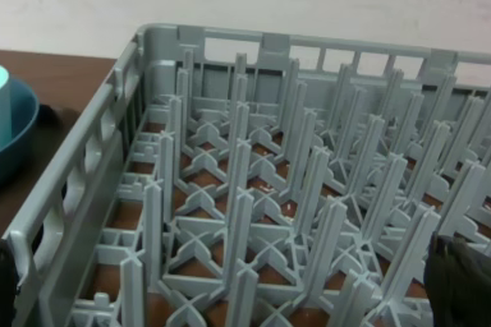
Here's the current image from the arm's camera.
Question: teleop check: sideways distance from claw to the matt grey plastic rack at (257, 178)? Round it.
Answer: 4 cm right

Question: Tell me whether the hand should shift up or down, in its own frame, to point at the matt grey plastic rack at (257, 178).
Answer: down

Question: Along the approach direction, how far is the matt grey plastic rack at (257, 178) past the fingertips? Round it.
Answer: roughly 25 cm

